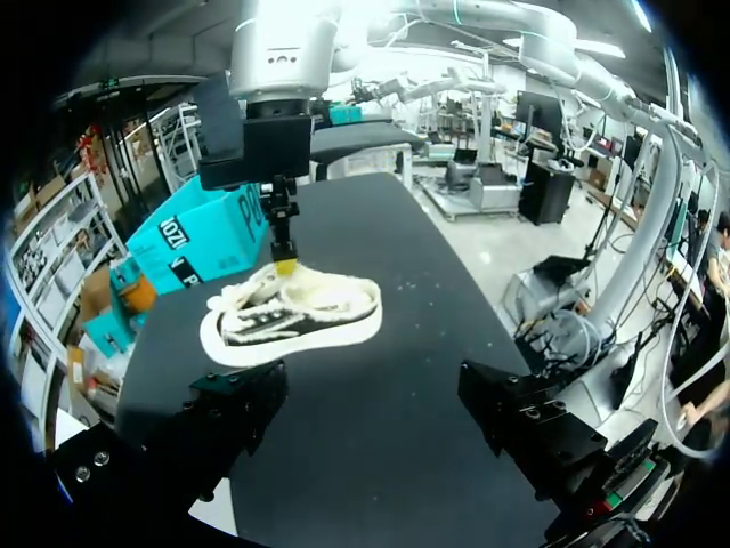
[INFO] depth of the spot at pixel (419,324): 12.5 inches
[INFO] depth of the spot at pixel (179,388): 9.8 inches
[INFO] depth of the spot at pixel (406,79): 42.1 inches
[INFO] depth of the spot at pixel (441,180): 91.1 inches
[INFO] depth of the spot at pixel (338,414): 9.3 inches
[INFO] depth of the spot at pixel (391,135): 54.2 inches
